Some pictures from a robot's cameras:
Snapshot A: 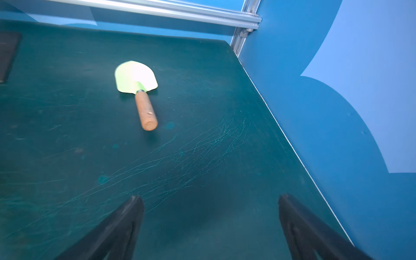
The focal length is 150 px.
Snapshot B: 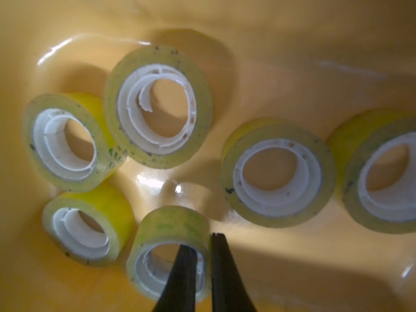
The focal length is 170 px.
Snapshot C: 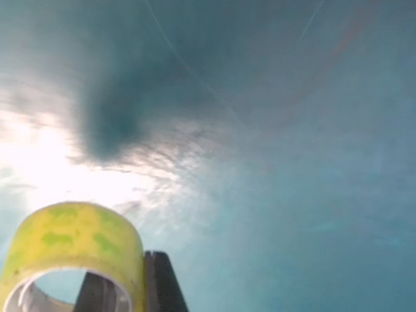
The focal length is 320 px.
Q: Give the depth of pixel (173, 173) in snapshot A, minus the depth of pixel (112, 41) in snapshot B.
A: 0.151 m
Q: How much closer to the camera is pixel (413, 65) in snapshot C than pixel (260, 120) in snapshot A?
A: 0.197 m
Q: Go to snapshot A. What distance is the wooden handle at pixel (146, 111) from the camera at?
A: 0.253 m
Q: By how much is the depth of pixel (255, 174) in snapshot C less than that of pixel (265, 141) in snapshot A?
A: 0.162 m
